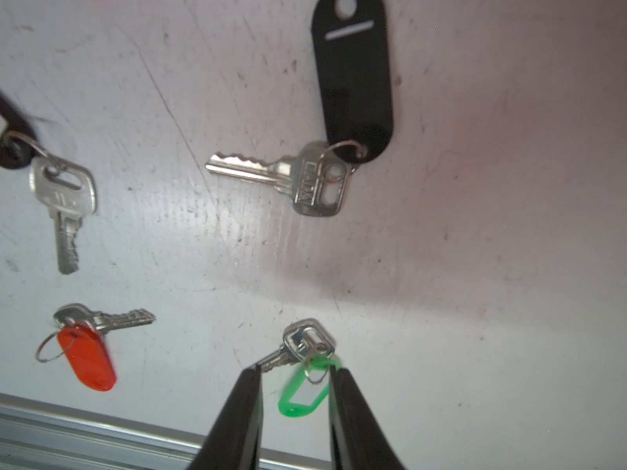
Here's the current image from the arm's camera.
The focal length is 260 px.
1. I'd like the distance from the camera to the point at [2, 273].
12.2 centimetres
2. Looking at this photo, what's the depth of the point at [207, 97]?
9.0 centimetres
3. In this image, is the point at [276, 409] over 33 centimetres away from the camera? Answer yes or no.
no
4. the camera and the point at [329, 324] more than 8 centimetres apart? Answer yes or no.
yes
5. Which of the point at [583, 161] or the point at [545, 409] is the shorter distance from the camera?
the point at [583, 161]
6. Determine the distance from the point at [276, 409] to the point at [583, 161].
17.9 centimetres
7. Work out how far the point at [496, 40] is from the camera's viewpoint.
8.3 centimetres
